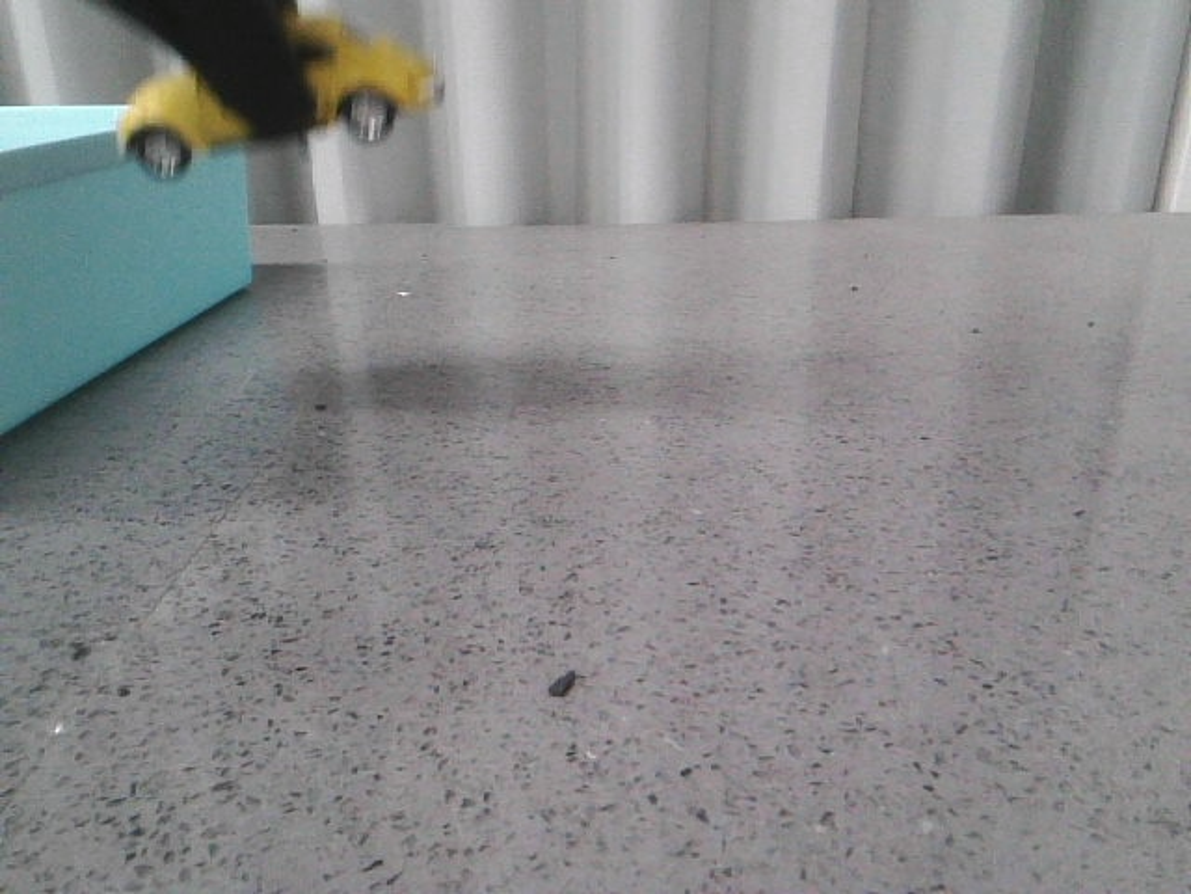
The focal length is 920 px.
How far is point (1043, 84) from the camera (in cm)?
76.5
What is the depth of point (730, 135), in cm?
76.6
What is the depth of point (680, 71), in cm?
69.4
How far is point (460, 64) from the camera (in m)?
0.687
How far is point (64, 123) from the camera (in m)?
0.531
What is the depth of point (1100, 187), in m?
0.711
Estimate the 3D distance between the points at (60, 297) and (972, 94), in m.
0.630
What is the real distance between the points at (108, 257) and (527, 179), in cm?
38.9
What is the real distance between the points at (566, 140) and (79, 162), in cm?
45.9
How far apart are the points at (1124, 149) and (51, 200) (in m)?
0.715
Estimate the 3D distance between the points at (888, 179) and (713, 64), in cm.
17.5
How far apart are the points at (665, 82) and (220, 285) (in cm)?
36.5
